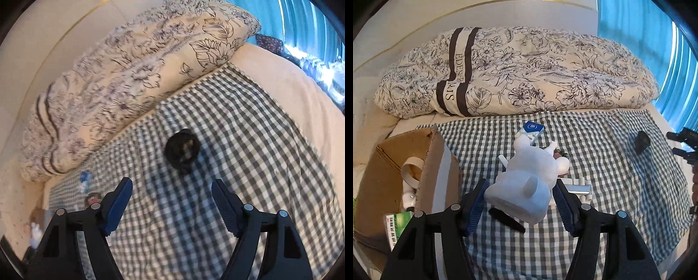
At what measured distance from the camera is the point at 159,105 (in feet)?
1.095

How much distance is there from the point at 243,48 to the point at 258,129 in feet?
1.078

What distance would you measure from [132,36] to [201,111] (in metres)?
0.429

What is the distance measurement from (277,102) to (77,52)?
0.923 metres

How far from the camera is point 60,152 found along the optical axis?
16.65 inches

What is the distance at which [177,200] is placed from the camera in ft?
0.724

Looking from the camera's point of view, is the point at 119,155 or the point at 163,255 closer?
the point at 163,255

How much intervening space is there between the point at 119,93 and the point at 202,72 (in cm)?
23.9

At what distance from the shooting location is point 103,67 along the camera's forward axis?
43.2 cm

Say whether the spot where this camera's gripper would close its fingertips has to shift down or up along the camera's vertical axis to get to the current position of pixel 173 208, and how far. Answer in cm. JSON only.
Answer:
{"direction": "down", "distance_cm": 7.6}

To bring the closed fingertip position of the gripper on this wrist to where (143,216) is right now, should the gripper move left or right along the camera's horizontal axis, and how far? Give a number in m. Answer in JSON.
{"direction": "left", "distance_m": 0.058}

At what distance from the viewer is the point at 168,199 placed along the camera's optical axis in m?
0.227

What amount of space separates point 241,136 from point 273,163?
3.04 inches

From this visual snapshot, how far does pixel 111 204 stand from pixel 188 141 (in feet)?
0.531

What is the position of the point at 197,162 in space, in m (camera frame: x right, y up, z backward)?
(0.045, -0.033, -0.237)

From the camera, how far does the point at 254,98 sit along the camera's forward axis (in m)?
0.227

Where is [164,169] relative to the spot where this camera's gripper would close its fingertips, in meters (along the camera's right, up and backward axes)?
(-0.017, -0.013, -0.132)

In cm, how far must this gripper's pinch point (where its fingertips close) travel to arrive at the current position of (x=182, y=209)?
11.0

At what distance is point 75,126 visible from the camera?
425 millimetres

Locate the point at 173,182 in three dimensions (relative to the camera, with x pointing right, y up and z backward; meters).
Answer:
(0.001, -0.072, -0.241)

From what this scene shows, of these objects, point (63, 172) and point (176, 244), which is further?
point (63, 172)

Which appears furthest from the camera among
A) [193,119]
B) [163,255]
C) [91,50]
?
[91,50]

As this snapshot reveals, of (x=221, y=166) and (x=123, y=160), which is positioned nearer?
(x=221, y=166)

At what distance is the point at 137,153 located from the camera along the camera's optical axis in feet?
1.026

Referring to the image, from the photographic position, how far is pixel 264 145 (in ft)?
0.604

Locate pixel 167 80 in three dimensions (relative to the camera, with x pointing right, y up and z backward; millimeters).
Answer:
(-14, 164, -315)

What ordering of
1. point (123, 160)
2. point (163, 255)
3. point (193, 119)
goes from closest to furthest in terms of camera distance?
point (163, 255) → point (193, 119) → point (123, 160)
